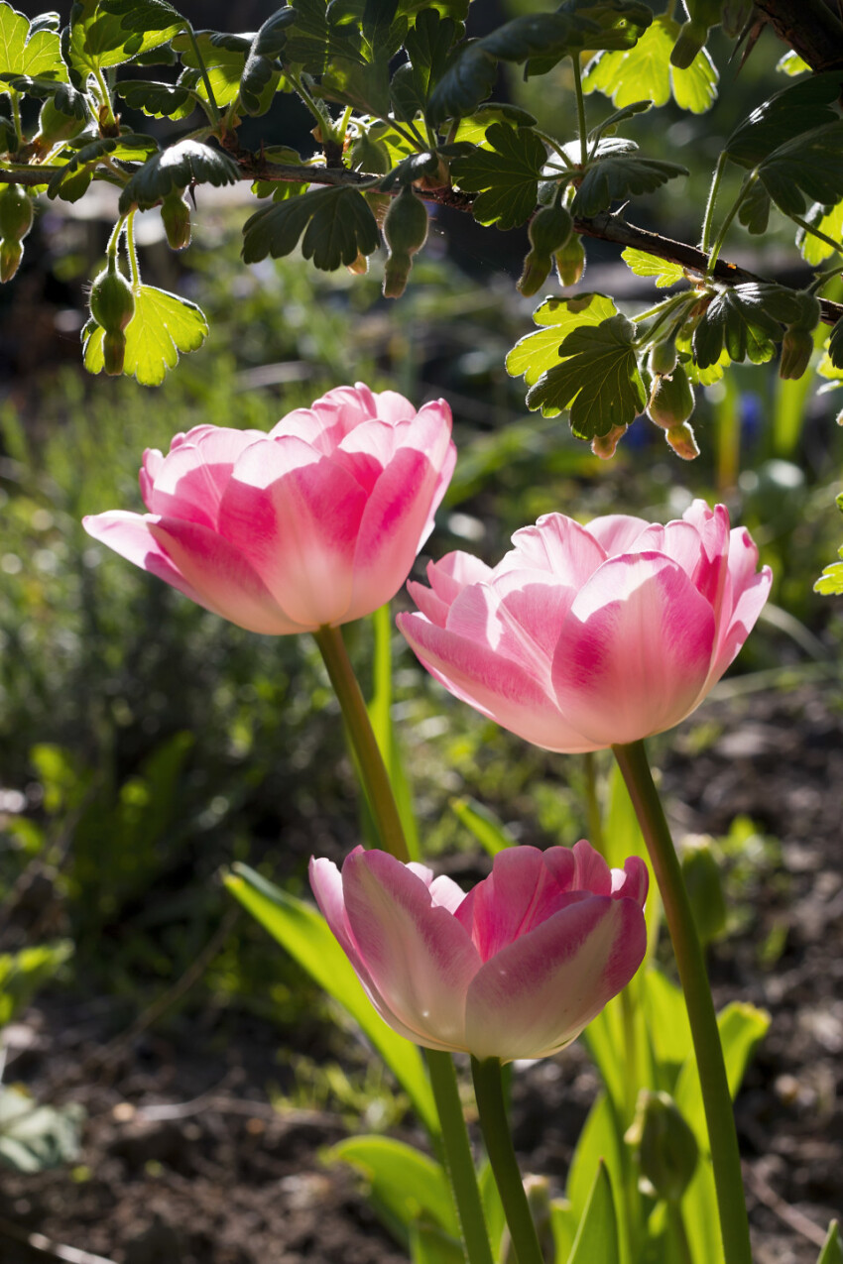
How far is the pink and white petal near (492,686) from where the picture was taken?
37.3 centimeters.
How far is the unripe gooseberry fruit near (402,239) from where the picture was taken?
33.5 centimeters.
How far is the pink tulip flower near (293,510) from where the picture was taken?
40.8 centimeters.
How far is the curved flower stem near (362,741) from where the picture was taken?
42.1 centimeters.
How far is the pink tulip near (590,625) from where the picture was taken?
36.4 centimeters.
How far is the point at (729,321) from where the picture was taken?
35.3 centimeters.
